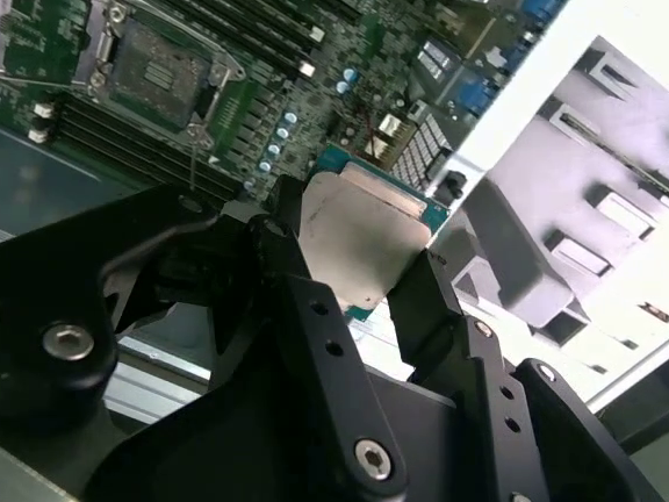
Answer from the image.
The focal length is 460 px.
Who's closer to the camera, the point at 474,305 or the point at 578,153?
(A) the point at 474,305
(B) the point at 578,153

B

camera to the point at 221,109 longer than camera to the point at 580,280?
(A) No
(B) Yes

A

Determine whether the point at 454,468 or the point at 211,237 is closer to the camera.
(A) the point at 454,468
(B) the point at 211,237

A

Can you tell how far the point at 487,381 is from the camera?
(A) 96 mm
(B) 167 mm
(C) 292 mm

A

